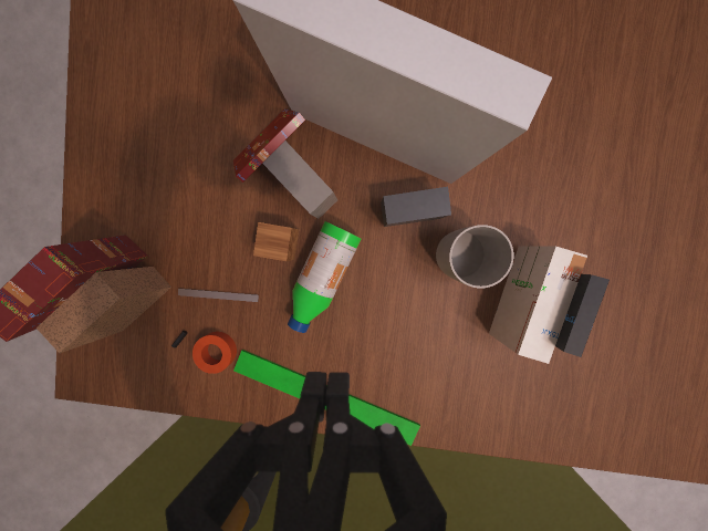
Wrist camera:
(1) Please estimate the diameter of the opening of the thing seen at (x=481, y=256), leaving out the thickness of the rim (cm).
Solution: 7.2
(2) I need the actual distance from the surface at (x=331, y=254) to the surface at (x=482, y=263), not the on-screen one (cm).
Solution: 22.3
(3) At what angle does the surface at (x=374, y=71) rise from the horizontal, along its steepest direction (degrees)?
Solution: 90
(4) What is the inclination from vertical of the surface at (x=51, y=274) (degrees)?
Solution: 80
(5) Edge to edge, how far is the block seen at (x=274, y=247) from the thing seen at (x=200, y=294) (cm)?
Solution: 6.2
